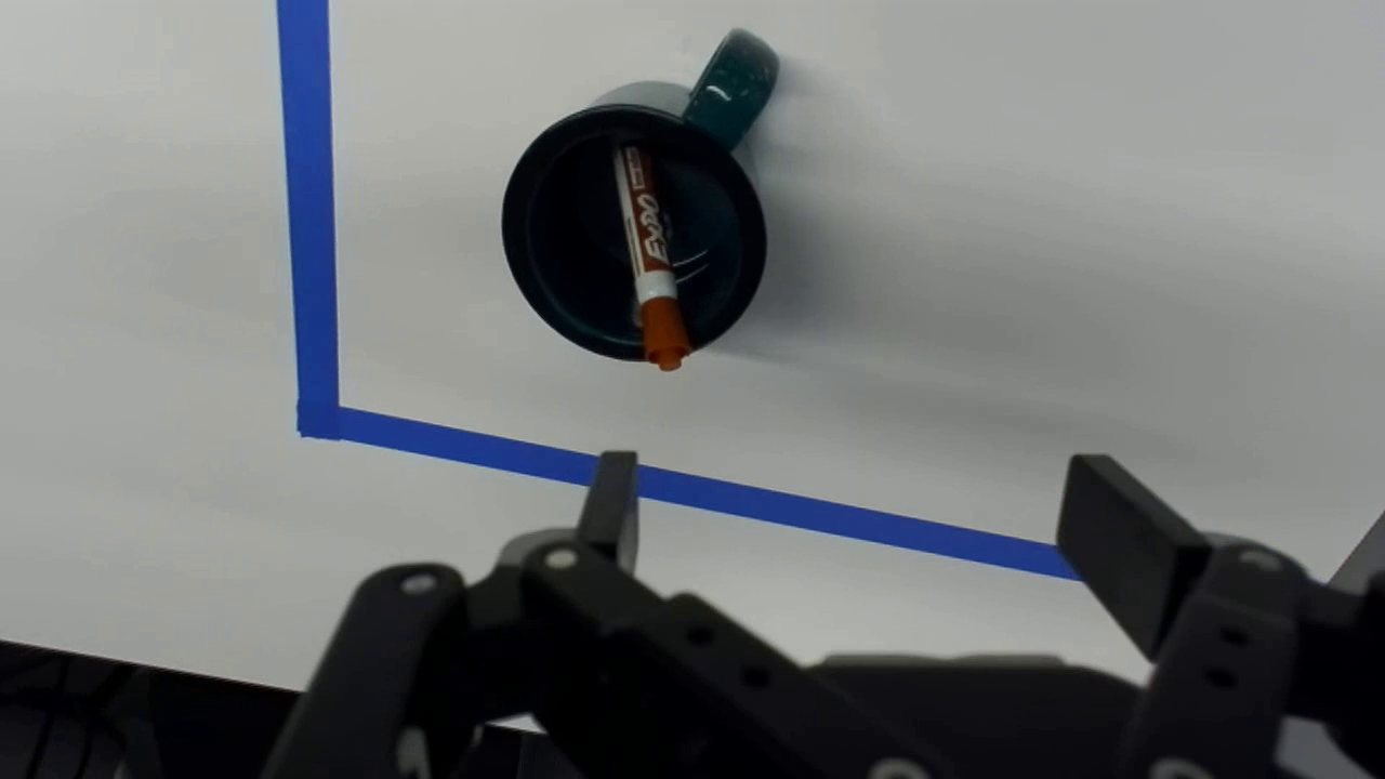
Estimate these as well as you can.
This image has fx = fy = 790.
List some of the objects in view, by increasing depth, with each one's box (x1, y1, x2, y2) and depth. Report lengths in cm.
1. orange dry-erase marker: [615, 145, 691, 371]; 31.1 cm
2. dark green mug: [502, 30, 778, 360]; 34.7 cm
3. blue tape: [278, 0, 340, 438]; 40.1 cm
4. blue tape: [339, 408, 1077, 579]; 47.0 cm

